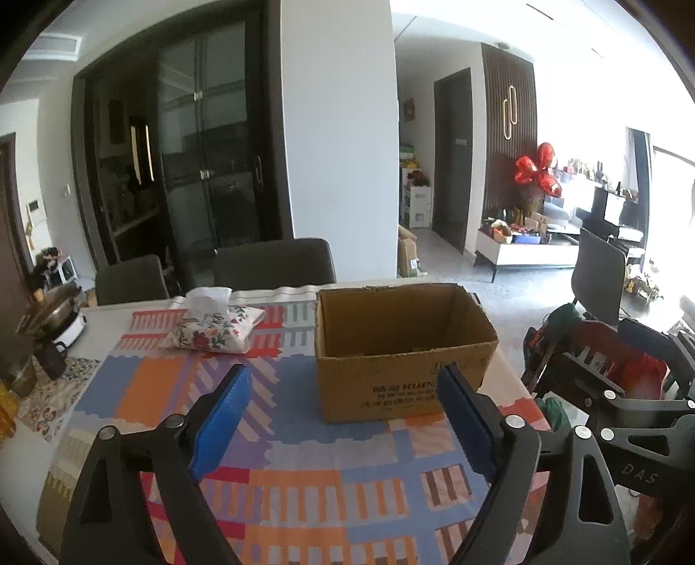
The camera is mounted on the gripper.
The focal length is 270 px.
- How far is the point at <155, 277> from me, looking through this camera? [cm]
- roughly 78 cm
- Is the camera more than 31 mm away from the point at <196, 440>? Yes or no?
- yes
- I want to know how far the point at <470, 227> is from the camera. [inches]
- roughly 99 in
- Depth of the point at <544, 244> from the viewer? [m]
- roughly 2.02 m
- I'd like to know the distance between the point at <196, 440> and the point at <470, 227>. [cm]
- roughly 289 cm
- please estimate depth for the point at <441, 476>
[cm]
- roughly 28 cm
